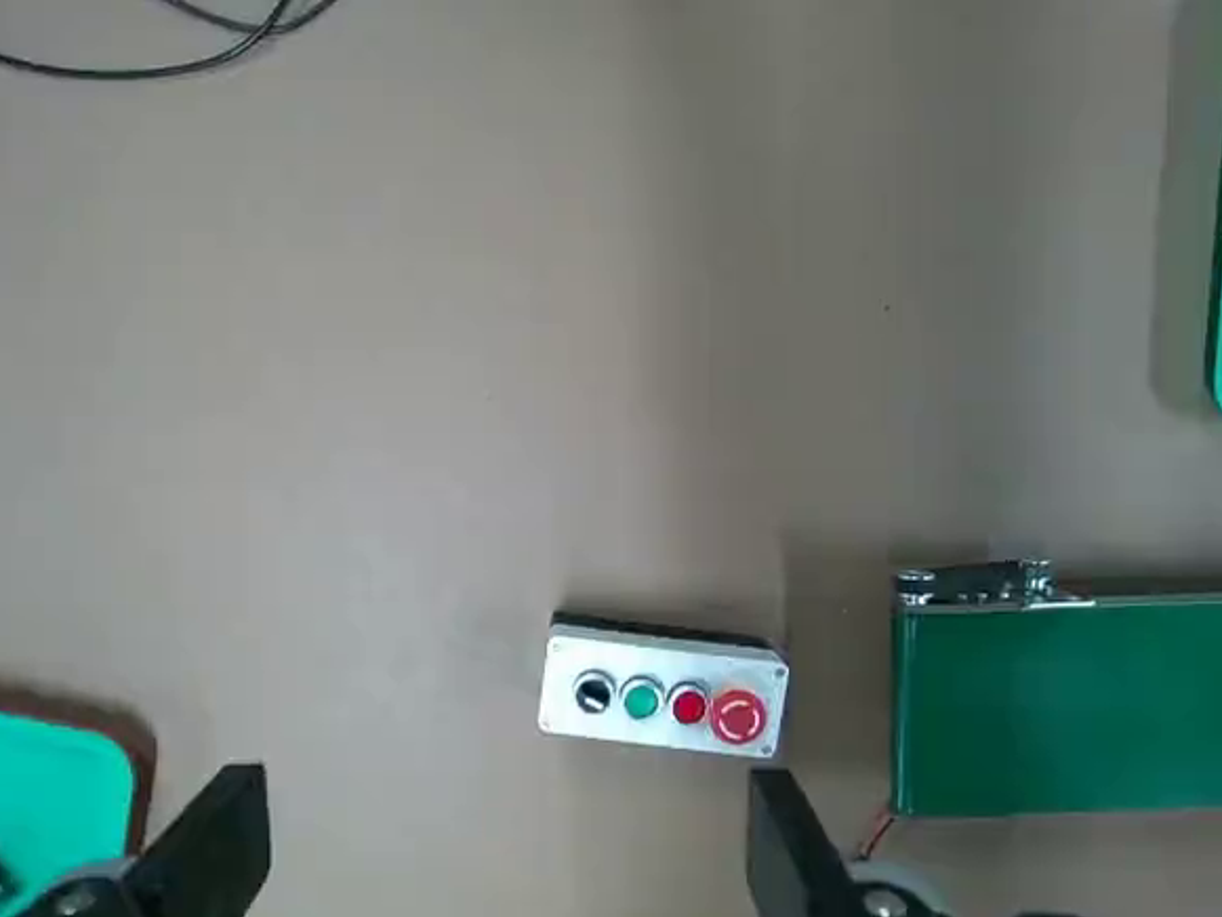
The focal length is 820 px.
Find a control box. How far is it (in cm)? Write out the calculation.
Location: (648, 684)
Opposite edges: (546, 671), (784, 703)
Apparent span = √((784 − 546)² + (703 − 671)²) = 240 px
True span ≈ 16.9 cm
Distance from the camera = focal length × true span / apparent span = 820 × 16.9 / 240 = 57.7 cm
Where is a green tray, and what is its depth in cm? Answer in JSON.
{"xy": [45, 787], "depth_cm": 65.0}
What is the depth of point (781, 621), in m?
0.636
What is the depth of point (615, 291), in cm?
60.4
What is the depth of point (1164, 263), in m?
0.598
